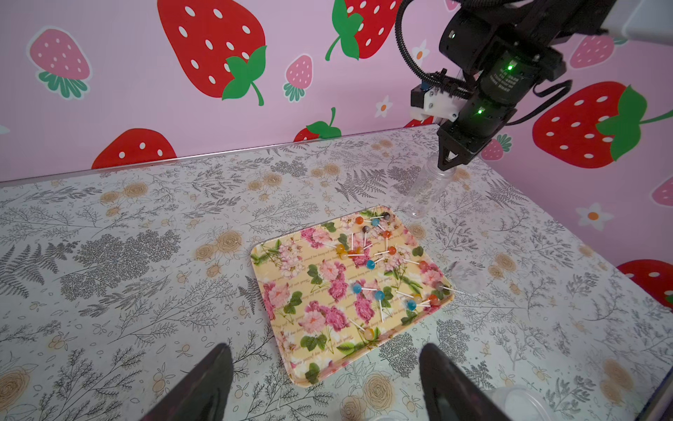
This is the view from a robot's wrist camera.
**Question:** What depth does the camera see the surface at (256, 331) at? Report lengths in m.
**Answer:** about 0.329 m

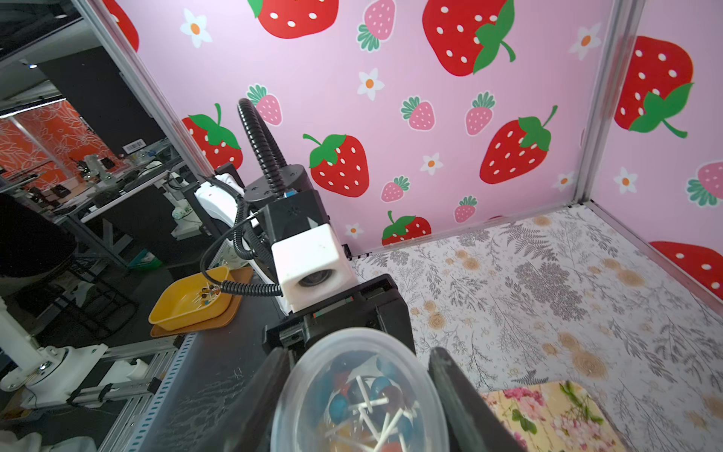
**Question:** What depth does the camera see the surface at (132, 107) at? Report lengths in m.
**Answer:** about 0.700 m

